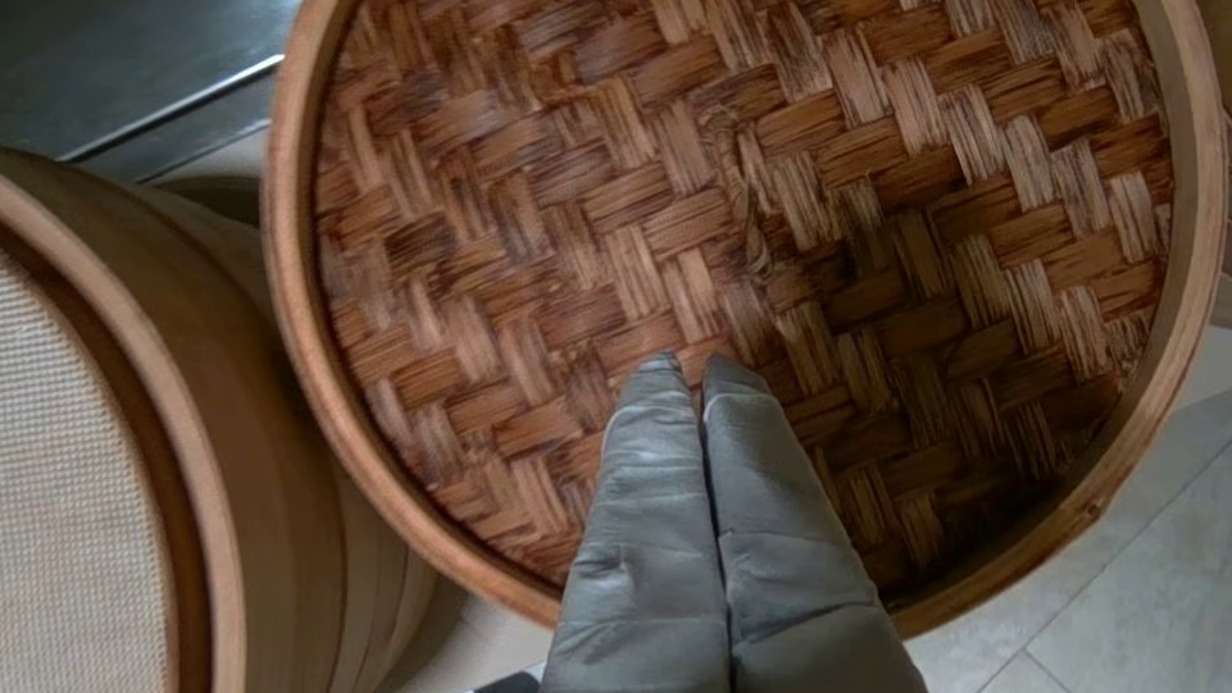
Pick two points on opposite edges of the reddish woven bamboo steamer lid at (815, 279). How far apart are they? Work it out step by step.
Physical size ≈ 25.8 cm
Edge pixels: (273, 279), (1215, 279)
Size in the image = 1215 − 273 = 942 px
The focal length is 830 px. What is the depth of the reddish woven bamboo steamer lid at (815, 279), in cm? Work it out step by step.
Distance = focal length × physical size ÷ size in the image = 830 × 25.8 ÷ 942 = 22.7 cm
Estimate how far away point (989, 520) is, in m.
0.236
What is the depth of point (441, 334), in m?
0.240
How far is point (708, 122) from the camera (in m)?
0.226
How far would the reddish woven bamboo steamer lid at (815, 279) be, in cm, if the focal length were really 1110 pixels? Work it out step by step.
Distance = focal length × physical size ÷ size in the image = 1110 × 25.8 ÷ 942 = 30.4 cm
